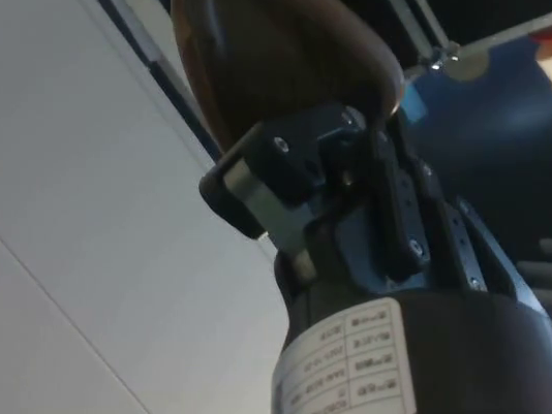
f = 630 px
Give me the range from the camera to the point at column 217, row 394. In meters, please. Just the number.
1.31
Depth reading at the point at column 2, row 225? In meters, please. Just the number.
1.12
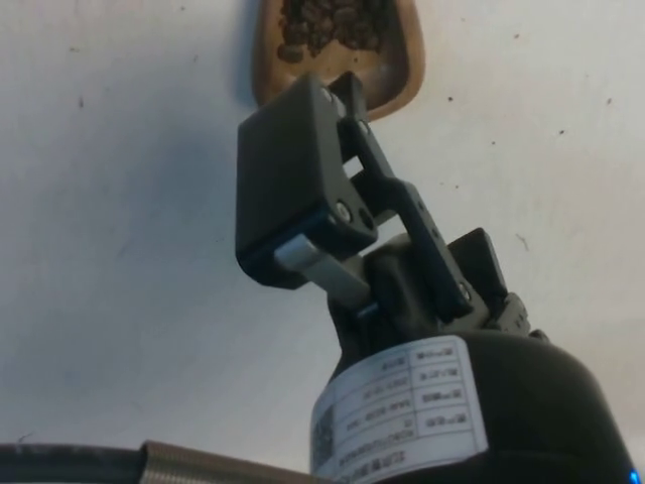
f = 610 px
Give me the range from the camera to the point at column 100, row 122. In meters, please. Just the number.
0.29
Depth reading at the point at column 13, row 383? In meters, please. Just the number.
0.38
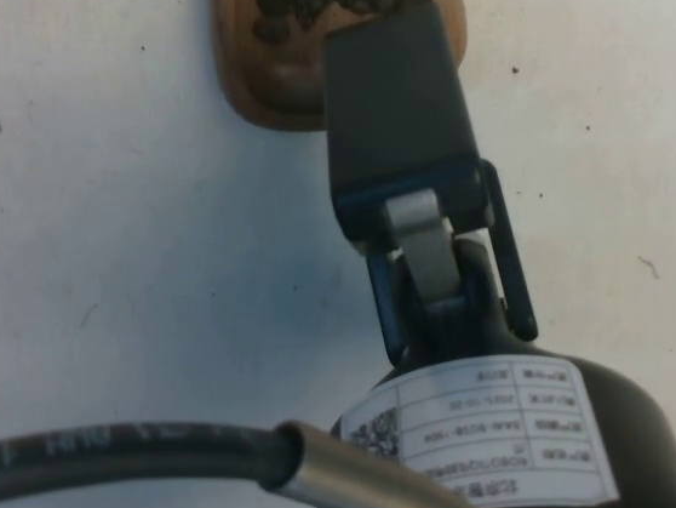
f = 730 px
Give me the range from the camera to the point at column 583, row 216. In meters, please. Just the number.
0.29
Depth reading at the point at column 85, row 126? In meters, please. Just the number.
0.25
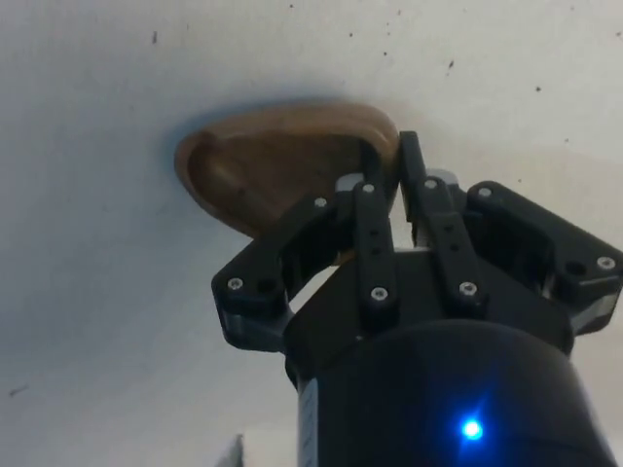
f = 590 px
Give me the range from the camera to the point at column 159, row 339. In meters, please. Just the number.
0.36
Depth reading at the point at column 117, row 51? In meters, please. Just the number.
0.24
